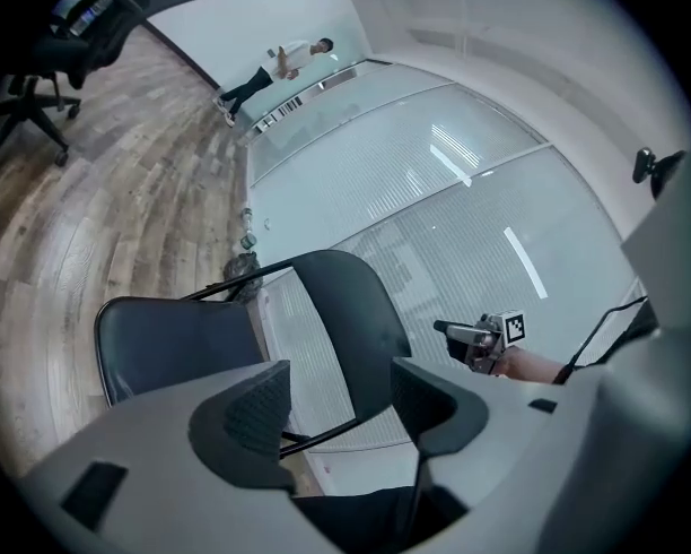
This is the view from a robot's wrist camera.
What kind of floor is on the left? wood-plank flooring
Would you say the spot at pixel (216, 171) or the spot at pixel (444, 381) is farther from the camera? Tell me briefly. It's the spot at pixel (216, 171).
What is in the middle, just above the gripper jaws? a black folding chair
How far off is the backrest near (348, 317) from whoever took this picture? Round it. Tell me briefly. That's 16 inches.
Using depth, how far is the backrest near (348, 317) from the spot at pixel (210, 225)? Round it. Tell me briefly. Straight line: 44 inches.
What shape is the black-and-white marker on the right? square
